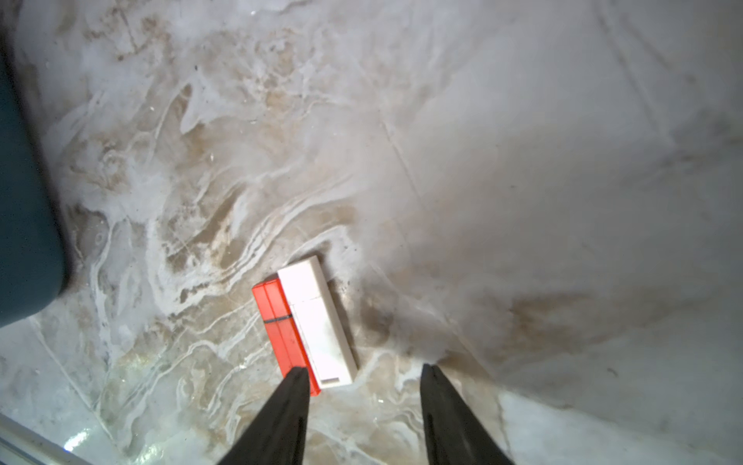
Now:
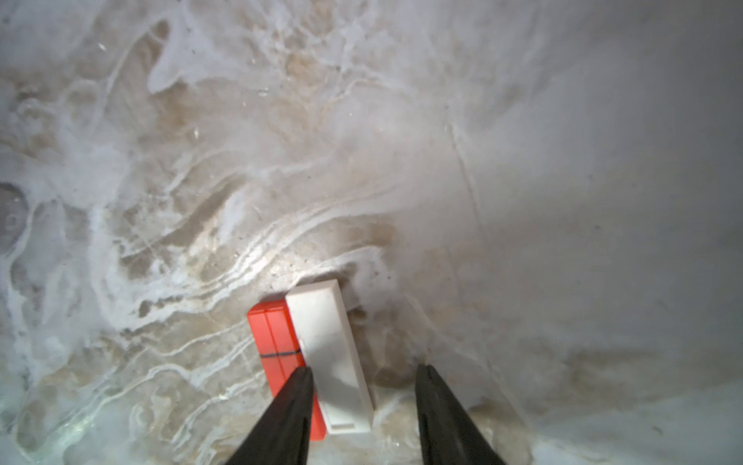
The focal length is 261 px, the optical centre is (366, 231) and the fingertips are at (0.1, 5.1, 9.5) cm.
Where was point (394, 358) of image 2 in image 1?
[368, 320]
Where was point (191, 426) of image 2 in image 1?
[220, 395]
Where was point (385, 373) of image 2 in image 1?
[363, 334]
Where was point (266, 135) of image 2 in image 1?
[257, 151]
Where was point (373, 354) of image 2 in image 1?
[351, 317]
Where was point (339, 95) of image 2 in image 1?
[303, 114]
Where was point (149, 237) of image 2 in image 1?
[184, 239]
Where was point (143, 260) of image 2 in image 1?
[181, 256]
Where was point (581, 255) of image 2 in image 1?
[504, 212]
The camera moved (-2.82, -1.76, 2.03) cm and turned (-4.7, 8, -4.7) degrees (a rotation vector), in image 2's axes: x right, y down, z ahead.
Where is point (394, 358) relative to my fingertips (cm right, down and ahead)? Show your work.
Same point in image 1: (368, 320)
Lens distortion: small
Corrected for the turn = (368, 320) rotated by (4.7, -8, 4.7) degrees = (325, 296)
Parallax in x = 325 - 394 = -69 px
Pixels from centre = 325 - 366 = -41 px
Depth = (focal length × move right - pixels from centre × move ahead) / parallax = (261 × (-2.82) - (-41) × 2.03) / (-69) = (-736.02 - (-83.23)) / (-69) = -652.79 / (-69) = 9.5 cm
Right of the camera ≈ 1.0 cm
Down from the camera ≈ 4.3 cm
Offset = (right, down, depth) - fingertips = (1.0, 4.3, 9.5) - (0.1, 5.1, 9.5) = (0.9, -0.8, 0.0) cm
Between the fingers? yes
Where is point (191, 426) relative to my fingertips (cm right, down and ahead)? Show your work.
Same point in image 1: (220, 395)
Lens distortion: small
Corrected for the turn = (220, 395) rotated by (4.7, -8, 4.7) degrees = (163, 366)
Parallax in y = 366 - 426 = -60 px
Pixels from centre = 366 - 231 = 135 px
Depth = (focal length × move down - pixels from centre × move ahead) / parallax = (261 × (-1.76) - 135 × 2.03) / (-60) = (-459.36 - 274.05) / (-60) = -733.41 / (-60) = 12.2 cm
Right of the camera ≈ -8.2 cm
Down from the camera ≈ 8.5 cm
Offset = (right, down, depth) - fingertips = (-8.2, 8.5, 12.2) - (0.1, 5.1, 9.5) = (-8.3, 3.4, 2.7) cm
Between the fingers? no
